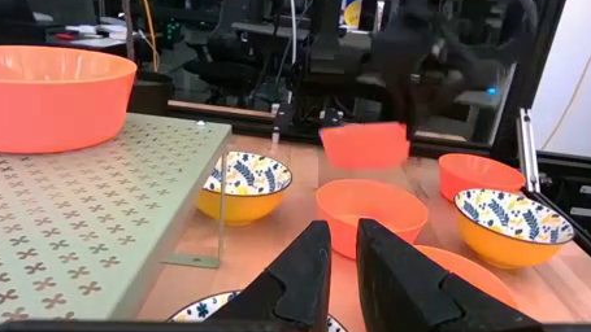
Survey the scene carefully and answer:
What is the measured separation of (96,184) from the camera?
223 millimetres

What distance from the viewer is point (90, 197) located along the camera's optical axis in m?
0.210

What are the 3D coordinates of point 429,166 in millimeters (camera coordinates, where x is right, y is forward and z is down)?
(231, 721, 1)

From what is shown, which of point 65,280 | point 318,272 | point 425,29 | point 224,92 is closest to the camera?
point 318,272

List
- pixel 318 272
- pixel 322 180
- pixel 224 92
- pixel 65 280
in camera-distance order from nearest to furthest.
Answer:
pixel 318 272 → pixel 65 280 → pixel 322 180 → pixel 224 92

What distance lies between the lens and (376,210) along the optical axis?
49.9 cm

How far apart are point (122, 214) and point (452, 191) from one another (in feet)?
1.601

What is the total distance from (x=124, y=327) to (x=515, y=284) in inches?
18.08

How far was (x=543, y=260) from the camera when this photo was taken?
0.406 m

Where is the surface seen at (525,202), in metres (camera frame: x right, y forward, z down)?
(0.269, 0.483, 0.043)

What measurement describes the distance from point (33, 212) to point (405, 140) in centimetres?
40.6

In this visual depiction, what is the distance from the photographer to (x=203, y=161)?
0.267 m

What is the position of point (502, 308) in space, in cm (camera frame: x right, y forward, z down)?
(3.1, 6.1, 2.1)

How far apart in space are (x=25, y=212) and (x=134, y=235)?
2.12 inches

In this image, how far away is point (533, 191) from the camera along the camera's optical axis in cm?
60.8

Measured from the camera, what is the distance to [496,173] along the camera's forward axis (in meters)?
0.619

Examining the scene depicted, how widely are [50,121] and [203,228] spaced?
225 mm

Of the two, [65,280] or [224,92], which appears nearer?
[65,280]

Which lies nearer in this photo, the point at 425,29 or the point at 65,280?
the point at 65,280

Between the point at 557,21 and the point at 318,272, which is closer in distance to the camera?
the point at 318,272

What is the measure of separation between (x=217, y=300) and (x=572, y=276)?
0.392 metres

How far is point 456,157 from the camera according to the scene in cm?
64.4

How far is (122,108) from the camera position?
0.290 meters
